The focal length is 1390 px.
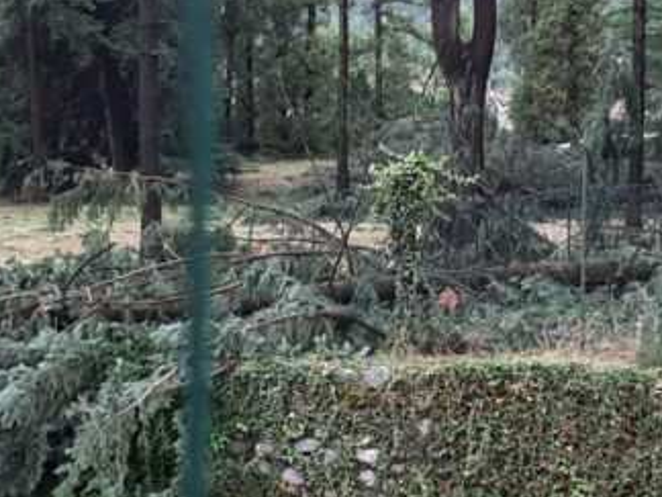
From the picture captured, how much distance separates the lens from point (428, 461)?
8060 mm

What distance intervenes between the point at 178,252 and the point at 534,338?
107 inches

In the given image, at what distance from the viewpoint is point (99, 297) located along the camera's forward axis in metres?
9.74

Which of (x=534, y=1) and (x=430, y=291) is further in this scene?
(x=534, y=1)

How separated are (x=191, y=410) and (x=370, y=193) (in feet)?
30.4

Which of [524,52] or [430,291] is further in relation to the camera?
[524,52]

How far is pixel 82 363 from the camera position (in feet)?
28.7

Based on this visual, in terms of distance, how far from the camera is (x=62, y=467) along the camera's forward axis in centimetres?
818

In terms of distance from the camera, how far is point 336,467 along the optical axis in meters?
8.34

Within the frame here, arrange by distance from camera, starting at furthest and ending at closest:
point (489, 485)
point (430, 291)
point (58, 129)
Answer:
point (58, 129) → point (430, 291) → point (489, 485)

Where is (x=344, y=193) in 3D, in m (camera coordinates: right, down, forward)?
(0.14, -0.57, 14.54)

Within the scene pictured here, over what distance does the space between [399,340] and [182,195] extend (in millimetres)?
1900

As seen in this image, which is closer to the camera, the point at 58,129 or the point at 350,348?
the point at 350,348

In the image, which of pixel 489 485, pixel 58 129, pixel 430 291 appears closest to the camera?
pixel 489 485

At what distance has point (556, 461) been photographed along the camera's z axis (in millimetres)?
7716

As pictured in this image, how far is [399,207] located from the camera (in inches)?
407

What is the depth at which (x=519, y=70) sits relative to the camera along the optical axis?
3046 centimetres

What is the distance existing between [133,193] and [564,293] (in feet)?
11.5

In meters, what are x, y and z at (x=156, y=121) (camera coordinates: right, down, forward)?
(-2.07, -1.50, 16.50)

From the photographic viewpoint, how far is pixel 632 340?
8.76m

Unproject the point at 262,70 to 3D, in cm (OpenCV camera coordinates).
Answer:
(-134, -347, 2728)

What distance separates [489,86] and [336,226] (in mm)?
7310

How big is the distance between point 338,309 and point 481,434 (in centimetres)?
177
